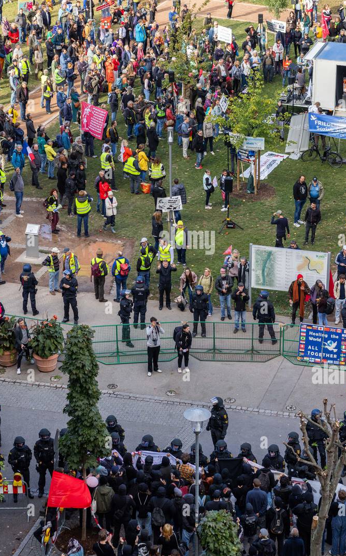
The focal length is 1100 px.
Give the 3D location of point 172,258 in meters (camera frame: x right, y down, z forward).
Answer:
(-0.01, -0.51, 28.01)

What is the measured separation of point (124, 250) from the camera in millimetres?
29294

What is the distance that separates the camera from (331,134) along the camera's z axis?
3333 cm

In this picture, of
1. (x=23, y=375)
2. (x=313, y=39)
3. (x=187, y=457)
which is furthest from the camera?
(x=313, y=39)

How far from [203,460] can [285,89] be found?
53.4 feet

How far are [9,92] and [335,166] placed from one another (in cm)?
1279

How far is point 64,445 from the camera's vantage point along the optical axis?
19046 millimetres

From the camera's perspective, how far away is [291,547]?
1765 centimetres

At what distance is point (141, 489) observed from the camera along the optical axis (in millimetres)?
18865

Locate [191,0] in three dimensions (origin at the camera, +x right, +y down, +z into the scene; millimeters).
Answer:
(823, -12063, 47698)

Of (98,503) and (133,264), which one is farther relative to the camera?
(133,264)

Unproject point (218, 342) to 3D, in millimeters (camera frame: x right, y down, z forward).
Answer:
(1030, 1453, 24945)

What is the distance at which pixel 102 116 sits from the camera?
32663 millimetres

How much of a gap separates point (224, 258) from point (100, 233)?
3.73 meters

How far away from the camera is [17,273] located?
28446 millimetres

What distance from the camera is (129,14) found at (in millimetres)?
42440

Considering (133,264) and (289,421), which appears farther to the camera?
(133,264)

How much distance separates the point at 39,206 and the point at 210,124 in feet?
19.3

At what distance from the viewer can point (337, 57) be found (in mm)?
35477

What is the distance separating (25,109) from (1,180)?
664 centimetres

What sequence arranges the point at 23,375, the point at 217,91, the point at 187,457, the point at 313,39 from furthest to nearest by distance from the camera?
1. the point at 313,39
2. the point at 217,91
3. the point at 23,375
4. the point at 187,457

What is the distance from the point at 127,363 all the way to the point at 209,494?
6507 mm

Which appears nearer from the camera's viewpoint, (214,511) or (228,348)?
(214,511)
